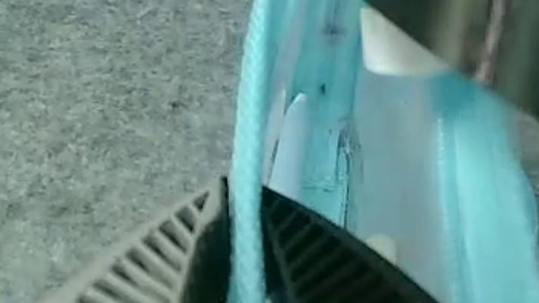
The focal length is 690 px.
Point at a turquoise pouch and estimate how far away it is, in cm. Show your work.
Pixel: (452, 177)
Edge pixels: (234, 160), (510, 115)
Span in the image = √((510 − 234)² + (160 − 115)²) = 280 px
Physical span ≈ 5.2 cm
Distance = focal length × physical span ÷ span in the image = 690 × 5.2 ÷ 280 = 12.8 cm
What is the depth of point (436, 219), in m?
0.13
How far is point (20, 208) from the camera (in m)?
0.33
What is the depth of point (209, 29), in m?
0.41
